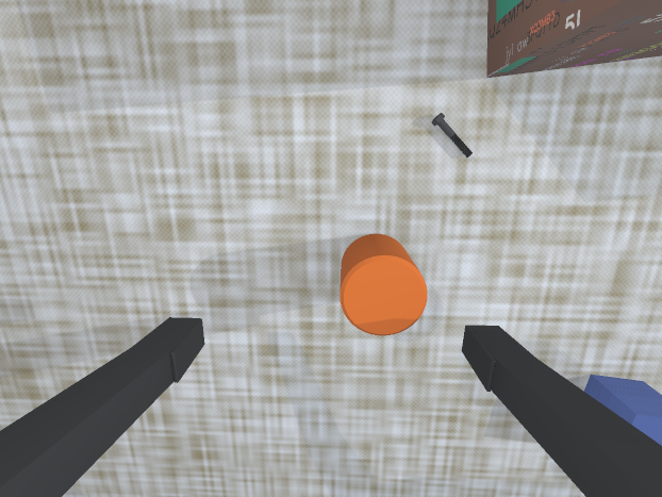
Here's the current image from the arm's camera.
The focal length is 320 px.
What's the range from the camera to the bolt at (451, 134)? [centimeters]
12.9 centimeters.
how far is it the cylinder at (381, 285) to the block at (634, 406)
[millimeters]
129 millimeters.
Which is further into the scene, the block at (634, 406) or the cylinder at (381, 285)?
The block.
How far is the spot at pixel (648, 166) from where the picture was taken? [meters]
0.133 meters.
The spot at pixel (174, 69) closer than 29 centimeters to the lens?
Yes.
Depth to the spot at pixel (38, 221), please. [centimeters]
15.0 centimeters.
